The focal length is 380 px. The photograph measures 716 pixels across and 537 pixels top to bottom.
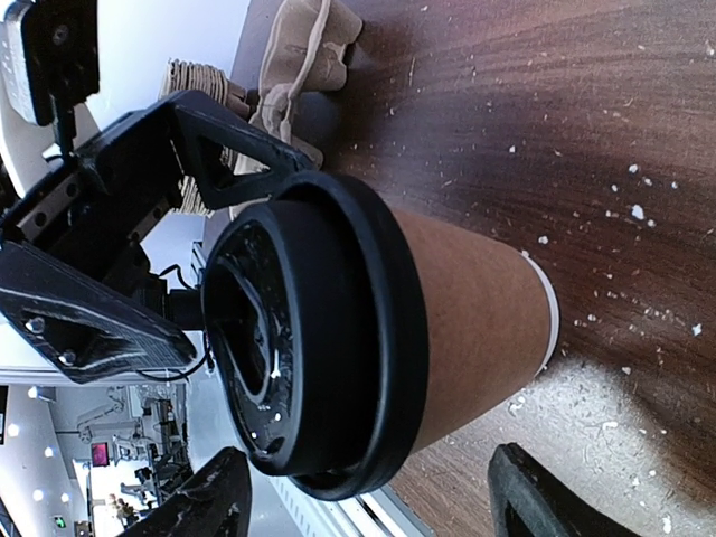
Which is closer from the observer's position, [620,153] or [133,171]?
[620,153]

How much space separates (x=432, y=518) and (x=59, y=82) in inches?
10.38

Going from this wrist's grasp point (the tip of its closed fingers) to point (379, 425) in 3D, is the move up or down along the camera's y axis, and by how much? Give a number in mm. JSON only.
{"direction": "up", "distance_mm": 23}

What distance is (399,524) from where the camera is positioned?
193 millimetres

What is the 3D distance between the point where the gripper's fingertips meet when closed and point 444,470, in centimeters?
10.2

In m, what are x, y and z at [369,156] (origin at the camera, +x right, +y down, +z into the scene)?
(0.004, -0.069, 0.232)

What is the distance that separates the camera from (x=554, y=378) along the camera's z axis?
5.11 inches

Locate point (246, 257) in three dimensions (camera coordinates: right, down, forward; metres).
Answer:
(-0.030, -0.002, 0.095)

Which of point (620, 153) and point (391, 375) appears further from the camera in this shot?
point (620, 153)

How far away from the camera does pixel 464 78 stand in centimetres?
16.9

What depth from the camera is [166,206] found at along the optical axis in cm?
18.2

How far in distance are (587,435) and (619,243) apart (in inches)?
2.81

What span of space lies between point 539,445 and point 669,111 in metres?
0.14

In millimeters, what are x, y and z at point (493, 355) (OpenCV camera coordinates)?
(35, 24, 96)

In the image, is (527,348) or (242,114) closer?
(527,348)

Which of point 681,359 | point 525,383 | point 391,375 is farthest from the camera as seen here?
point 525,383

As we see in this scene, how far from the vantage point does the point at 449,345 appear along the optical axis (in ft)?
0.27

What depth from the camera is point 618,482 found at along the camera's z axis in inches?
3.97

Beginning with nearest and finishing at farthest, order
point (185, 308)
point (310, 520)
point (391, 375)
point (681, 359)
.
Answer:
point (391, 375)
point (681, 359)
point (310, 520)
point (185, 308)

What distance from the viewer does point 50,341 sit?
10.7 cm

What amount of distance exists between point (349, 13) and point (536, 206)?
0.654 feet

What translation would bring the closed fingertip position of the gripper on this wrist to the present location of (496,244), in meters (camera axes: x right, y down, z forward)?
(0.045, -0.062, 0.036)

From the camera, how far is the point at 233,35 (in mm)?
583

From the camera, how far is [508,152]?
151 millimetres

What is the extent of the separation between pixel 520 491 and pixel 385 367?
0.150ft

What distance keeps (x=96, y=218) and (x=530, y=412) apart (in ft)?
0.67

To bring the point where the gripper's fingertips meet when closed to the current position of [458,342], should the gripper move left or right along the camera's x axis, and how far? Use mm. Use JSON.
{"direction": "right", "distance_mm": 20}
